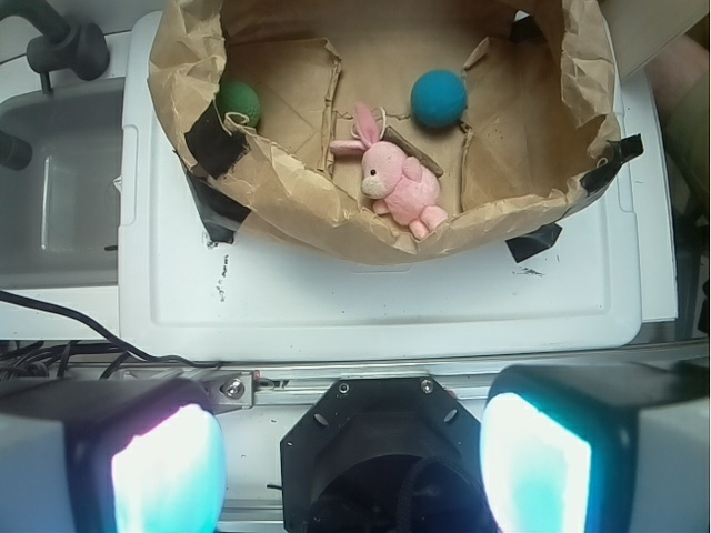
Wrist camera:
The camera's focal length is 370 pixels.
[INFO] the spot at pixel (533, 147) camera distance: 28.0 centimeters
[INFO] est. distance the white tray at (390, 288) to the green ball at (237, 102): 17.5 centimeters
[INFO] camera proximity the brown paper-lined bin at (288, 189) vs the green ball at (237, 102): The brown paper-lined bin
[INFO] line length the spot at pixel (44, 58) to the spot at pixel (653, 191): 52.1 centimeters
